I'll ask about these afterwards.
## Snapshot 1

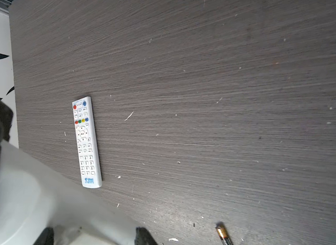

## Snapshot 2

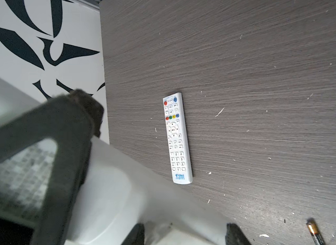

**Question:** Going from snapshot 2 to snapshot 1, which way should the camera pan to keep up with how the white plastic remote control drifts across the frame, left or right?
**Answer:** Left

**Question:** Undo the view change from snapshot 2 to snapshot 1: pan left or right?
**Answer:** Left

